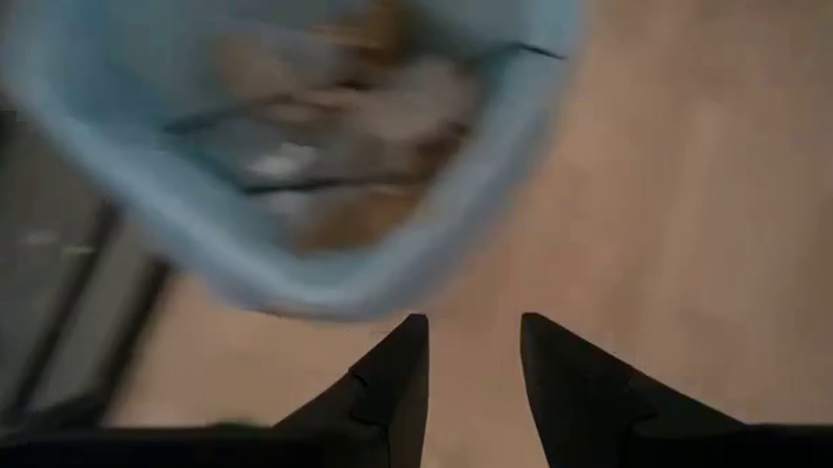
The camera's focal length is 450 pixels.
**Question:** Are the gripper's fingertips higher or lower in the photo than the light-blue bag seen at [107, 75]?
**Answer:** lower

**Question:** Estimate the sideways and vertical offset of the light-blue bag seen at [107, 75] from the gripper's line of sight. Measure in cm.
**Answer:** left: 17.5; up: 6.3

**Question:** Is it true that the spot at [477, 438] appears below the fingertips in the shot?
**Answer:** yes

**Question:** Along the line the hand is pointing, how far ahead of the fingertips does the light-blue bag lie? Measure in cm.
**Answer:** 13.9

